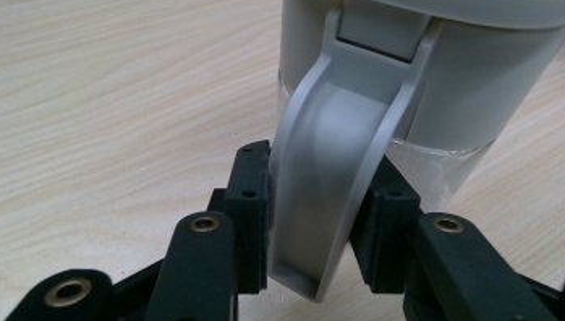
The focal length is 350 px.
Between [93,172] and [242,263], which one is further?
[93,172]

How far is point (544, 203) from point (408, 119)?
135 millimetres

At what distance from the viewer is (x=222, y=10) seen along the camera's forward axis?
0.895ft

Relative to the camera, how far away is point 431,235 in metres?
0.070

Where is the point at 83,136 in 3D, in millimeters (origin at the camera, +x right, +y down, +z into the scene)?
(-106, -12, 188)

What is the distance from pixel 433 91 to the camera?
7.3cm

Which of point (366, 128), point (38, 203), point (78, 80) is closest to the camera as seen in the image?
point (366, 128)

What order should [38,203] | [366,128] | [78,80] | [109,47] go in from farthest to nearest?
1. [109,47]
2. [78,80]
3. [38,203]
4. [366,128]

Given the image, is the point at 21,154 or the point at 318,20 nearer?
the point at 318,20

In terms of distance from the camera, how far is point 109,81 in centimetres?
21.7

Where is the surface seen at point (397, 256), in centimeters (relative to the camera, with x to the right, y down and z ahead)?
(2.7, 2.2, 8.0)

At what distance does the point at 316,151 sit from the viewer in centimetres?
7.1

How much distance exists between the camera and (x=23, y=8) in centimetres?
26.8

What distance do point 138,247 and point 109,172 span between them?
4.6 centimetres

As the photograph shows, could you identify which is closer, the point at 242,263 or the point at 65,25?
the point at 242,263

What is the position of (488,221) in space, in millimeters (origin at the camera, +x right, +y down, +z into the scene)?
(95, 28, 160)

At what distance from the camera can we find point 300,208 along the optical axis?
80 mm

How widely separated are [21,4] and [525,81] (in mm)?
336

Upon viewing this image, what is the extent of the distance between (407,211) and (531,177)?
142mm

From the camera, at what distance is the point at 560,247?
0.152 metres

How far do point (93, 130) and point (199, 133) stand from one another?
0.058 m

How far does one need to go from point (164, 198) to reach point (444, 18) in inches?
5.49

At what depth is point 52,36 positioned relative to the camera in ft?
0.810
